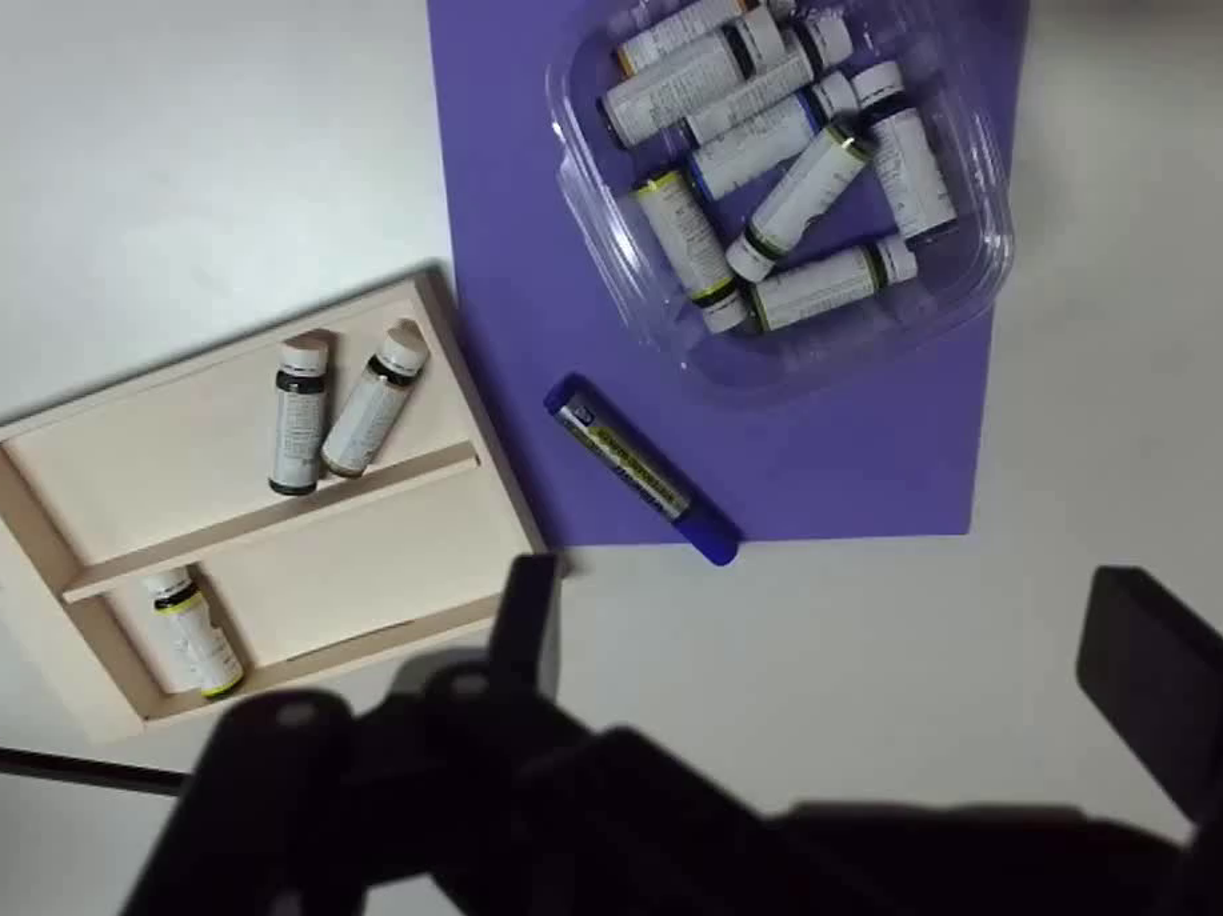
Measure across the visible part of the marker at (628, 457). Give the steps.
Physical size ≈ 12.9 cm
Edge pixels: (555, 385), (732, 559)
Size in the image = √((732 − 555)² + (559 − 385)²) = 248 px
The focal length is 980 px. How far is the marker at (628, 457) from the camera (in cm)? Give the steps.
Depth = focal length × physical size ÷ size in the image = 980 × 12.9 ÷ 248 = 51.0 cm
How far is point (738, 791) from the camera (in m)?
0.596
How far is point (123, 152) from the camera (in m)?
0.452
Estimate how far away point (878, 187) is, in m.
0.445
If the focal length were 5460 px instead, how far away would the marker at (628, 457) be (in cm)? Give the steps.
Depth = focal length × physical size ÷ size in the image = 5460 × 12.9 ÷ 248 = 284.0 cm
